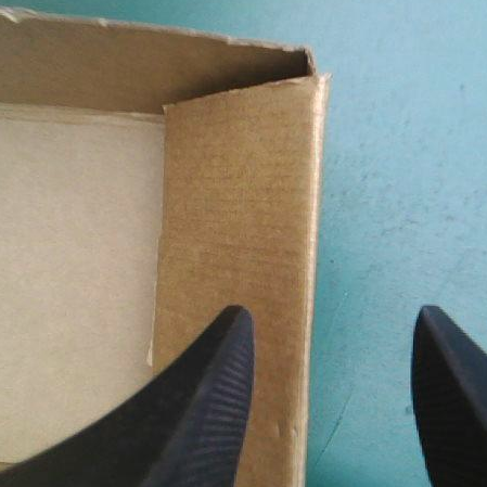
forward reach from the gripper tips to the box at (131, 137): 6.7 inches
the box side relative to gripper (left/right): left
